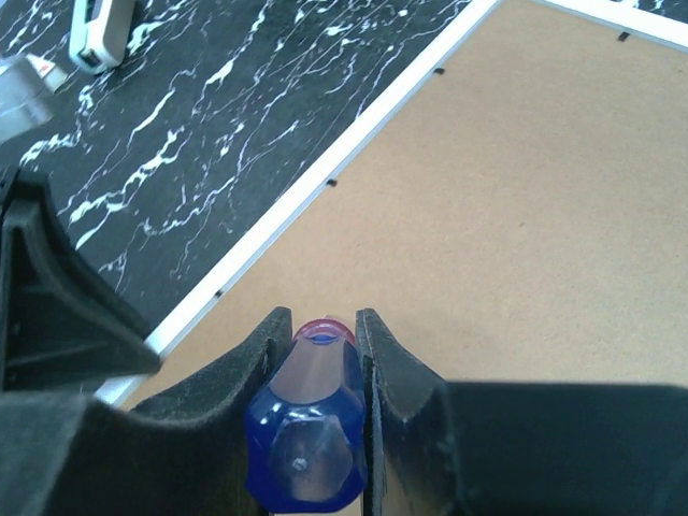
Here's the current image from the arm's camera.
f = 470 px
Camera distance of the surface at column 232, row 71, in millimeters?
388 mm
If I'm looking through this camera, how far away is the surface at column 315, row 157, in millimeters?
324 mm
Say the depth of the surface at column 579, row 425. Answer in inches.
1.3 in
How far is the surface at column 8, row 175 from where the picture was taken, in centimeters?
22.4 cm
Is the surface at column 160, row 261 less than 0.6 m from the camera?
Yes
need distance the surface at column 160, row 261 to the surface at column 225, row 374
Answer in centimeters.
26.1 cm
